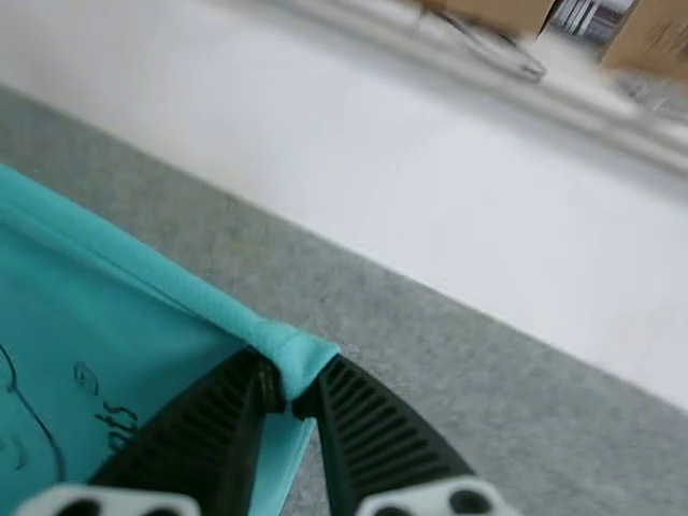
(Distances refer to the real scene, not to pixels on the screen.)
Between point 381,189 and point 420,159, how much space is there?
57 millimetres

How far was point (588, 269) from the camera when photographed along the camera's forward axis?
0.509 m

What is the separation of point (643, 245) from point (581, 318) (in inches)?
4.24

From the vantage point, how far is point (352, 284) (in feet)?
1.649

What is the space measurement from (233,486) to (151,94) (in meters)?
0.567

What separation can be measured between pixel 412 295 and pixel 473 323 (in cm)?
6.9

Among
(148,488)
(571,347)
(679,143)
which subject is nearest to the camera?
(148,488)

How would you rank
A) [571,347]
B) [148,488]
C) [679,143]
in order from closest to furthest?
[148,488] → [679,143] → [571,347]

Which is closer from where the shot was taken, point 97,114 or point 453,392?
point 453,392

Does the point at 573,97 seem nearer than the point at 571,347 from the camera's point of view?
Yes

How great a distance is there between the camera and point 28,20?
1.863 feet

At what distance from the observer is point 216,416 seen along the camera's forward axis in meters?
0.097

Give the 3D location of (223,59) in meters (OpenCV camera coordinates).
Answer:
(-0.119, -0.203, 0.514)

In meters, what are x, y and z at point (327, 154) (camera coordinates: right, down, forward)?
(-0.010, -0.108, 0.532)

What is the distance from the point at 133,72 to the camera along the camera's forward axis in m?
0.559

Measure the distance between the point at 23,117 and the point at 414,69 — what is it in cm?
44.5

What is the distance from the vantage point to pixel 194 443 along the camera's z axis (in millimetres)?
90

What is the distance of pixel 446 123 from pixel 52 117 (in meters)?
0.453

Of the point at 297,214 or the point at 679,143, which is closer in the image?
the point at 679,143

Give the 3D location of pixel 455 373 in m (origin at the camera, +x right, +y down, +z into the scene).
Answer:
(0.110, 0.111, 0.454)

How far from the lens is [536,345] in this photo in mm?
513

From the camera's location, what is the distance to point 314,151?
1.752 ft

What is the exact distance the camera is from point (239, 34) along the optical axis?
493mm
